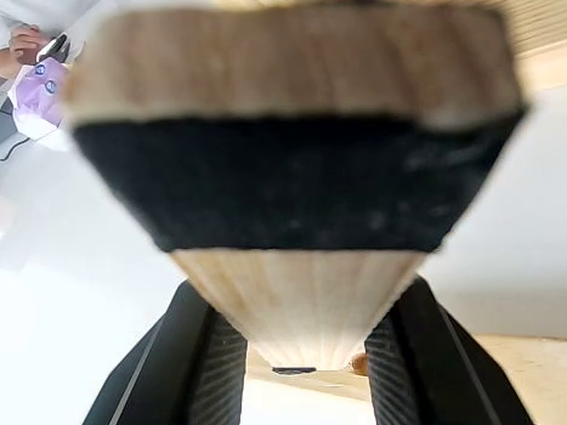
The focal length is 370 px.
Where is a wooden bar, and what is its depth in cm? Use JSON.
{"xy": [291, 168], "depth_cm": 4.1}
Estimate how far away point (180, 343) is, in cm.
6.3
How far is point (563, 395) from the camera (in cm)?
13.3
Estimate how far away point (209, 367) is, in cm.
6.2
